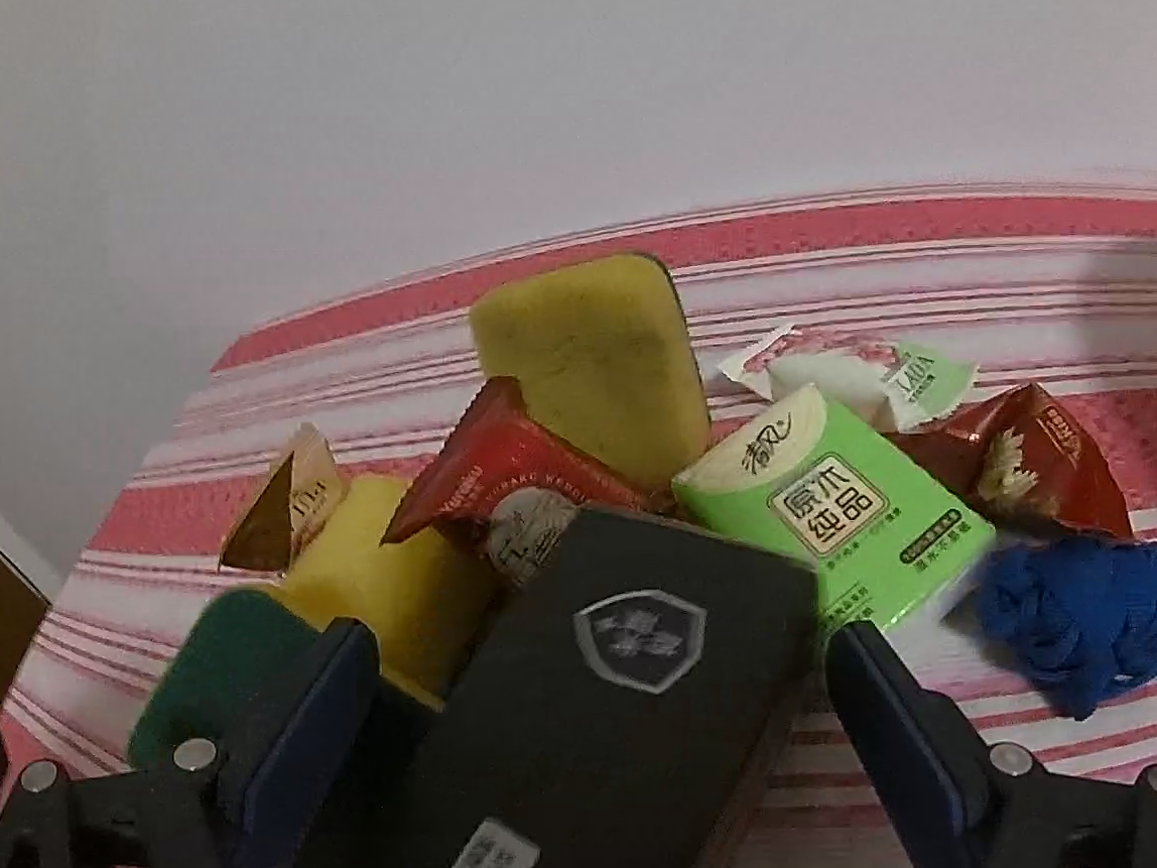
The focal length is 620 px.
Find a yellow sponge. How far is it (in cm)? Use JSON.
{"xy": [595, 350], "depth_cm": 15.8}
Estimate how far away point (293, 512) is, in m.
0.165
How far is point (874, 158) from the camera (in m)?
0.302
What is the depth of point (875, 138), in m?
0.294
